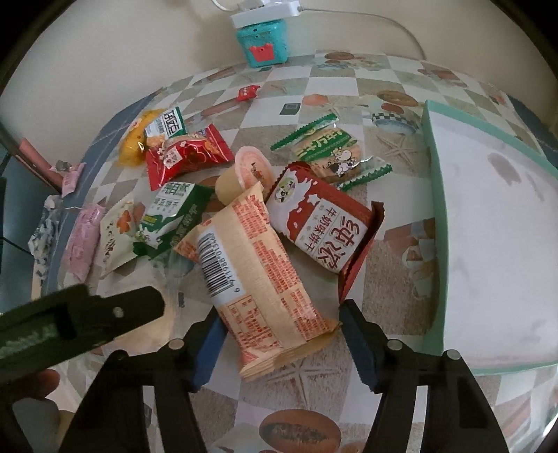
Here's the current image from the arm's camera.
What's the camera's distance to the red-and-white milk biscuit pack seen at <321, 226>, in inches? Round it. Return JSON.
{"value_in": 5}

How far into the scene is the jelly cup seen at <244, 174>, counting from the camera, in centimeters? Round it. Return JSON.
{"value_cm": 13}

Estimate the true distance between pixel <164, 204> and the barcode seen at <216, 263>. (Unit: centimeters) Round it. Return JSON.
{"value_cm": 10}

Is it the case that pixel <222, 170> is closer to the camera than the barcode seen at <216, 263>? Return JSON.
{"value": false}

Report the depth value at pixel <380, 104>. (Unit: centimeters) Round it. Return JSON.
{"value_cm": 19}

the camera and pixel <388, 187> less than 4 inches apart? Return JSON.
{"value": false}

